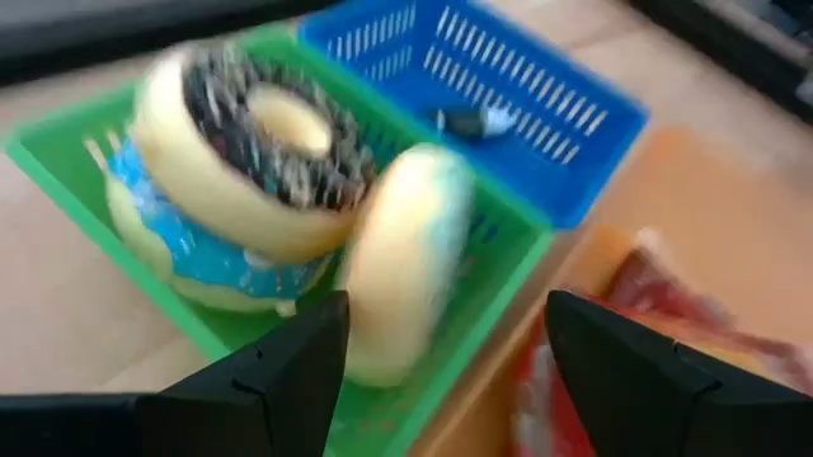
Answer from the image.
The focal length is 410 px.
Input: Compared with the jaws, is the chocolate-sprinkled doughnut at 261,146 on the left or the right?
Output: left
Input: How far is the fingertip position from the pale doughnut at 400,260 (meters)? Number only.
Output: 0.017
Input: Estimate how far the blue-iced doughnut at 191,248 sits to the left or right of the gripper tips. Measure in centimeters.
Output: left 7.5
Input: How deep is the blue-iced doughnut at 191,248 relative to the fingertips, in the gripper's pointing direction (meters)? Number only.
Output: 0.016
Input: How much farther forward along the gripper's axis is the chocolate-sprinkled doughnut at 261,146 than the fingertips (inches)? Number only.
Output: 0.8
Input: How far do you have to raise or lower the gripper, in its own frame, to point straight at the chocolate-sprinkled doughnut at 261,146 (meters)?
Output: up 0.039
